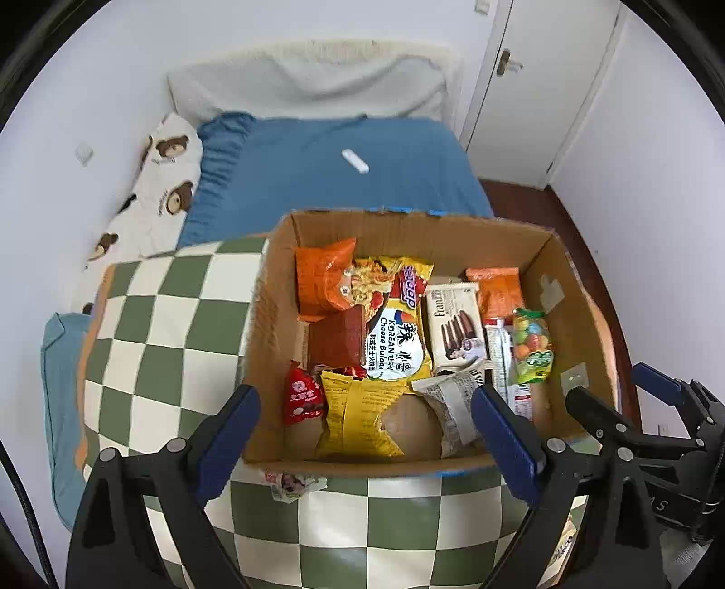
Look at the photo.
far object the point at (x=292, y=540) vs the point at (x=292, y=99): The point at (x=292, y=99)
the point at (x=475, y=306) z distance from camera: 313 mm
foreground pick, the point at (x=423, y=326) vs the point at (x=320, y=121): The point at (x=423, y=326)
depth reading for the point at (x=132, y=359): 283 mm
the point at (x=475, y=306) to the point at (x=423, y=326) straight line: 67 mm
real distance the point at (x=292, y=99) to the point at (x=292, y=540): 1617 mm
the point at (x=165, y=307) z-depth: 320 mm
